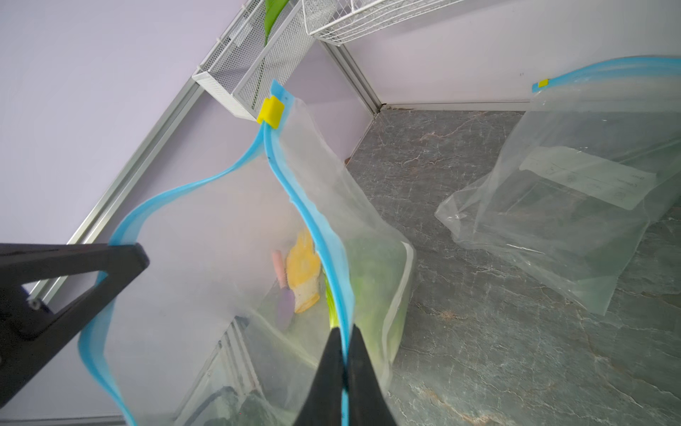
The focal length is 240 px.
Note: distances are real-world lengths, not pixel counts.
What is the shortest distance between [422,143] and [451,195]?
153mm

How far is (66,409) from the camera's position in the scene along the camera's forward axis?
50.3cm

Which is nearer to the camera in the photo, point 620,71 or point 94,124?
point 620,71

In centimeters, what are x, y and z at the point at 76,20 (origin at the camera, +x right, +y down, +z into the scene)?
(-42.2, -27.4, 37.6)

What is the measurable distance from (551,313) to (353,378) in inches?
13.46

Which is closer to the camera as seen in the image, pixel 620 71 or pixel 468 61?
pixel 620 71

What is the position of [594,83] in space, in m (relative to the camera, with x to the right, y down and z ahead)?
(0.379, -0.173, 0.357)

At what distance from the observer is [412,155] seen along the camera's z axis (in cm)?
54.6

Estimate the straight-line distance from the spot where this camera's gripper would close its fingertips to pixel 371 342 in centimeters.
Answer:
20.1

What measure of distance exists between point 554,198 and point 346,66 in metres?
0.548

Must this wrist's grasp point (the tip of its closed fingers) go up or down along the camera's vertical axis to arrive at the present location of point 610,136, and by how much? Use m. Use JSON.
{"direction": "up", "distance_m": 0.142}

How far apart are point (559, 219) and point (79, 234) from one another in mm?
772

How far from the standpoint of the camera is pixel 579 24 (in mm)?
316

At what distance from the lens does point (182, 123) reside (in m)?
0.487

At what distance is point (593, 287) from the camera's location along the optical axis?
27.8 cm

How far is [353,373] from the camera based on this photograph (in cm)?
7.1

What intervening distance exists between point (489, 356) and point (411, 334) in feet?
0.349

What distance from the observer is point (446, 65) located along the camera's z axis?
493mm

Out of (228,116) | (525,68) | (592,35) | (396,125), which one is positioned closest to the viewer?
(592,35)

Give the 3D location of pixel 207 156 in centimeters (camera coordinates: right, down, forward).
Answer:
(-29.8, -10.5, 52.7)

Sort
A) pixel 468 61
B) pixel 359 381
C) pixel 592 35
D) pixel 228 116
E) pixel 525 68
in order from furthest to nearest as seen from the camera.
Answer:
pixel 228 116 > pixel 468 61 > pixel 525 68 > pixel 592 35 > pixel 359 381

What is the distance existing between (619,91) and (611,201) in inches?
6.56

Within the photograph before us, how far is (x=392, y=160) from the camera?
578mm

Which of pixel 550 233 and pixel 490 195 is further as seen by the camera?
pixel 490 195

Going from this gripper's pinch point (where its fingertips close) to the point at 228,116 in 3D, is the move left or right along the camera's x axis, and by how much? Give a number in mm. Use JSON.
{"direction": "left", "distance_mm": 254}

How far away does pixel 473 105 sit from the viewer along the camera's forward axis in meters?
0.507

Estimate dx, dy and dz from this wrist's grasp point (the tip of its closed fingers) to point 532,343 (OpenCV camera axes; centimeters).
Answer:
(22.9, 10.3, 19.3)
